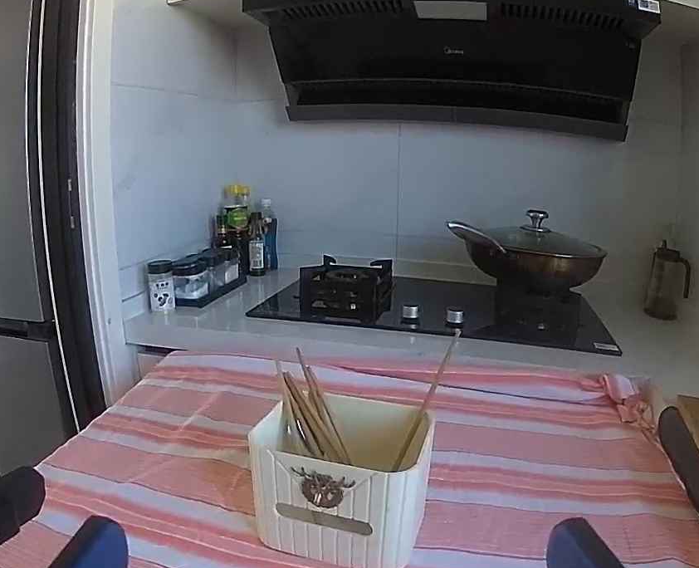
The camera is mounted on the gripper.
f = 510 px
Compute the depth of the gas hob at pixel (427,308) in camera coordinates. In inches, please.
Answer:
42.8 inches
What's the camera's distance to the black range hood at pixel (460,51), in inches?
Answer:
43.2 inches
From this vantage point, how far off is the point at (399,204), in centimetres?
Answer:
139.5 centimetres
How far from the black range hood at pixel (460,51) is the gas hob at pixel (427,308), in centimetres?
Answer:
61.4 centimetres
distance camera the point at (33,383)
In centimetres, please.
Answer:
104.7 centimetres
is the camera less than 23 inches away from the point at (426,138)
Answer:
no
